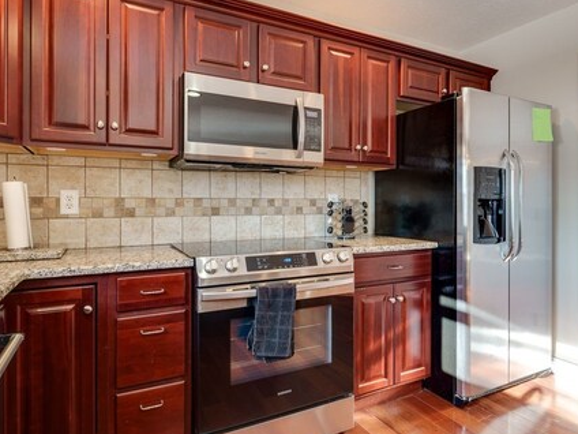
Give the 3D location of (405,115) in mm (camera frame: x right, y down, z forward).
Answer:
(801, -697, 2603)

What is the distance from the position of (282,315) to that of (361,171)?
1479 mm

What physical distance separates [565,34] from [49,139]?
10.5ft

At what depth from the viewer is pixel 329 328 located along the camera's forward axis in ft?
6.64

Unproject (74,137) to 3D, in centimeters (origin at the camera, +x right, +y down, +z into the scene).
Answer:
(-97, -37, 184)

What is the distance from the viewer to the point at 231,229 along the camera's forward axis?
2490 millimetres

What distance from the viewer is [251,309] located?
1.80 metres

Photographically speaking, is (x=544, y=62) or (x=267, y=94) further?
(x=544, y=62)

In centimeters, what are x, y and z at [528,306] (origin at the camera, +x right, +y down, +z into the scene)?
(155, 57, 246)

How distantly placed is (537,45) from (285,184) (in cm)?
212

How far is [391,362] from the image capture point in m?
2.31

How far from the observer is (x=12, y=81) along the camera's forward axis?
168 cm

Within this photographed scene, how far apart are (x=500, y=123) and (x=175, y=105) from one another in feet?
6.24

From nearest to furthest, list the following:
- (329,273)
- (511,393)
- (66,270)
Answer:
(66,270), (329,273), (511,393)

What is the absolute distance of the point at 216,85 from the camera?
1.99 meters

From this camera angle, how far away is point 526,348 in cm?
247

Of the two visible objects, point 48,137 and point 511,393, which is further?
point 511,393

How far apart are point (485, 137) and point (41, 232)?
2.50 m

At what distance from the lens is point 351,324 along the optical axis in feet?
6.84

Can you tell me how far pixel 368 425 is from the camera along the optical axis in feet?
7.09

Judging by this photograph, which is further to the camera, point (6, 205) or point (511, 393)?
point (511, 393)

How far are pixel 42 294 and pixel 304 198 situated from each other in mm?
1622

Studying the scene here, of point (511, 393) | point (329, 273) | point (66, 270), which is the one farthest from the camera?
point (511, 393)
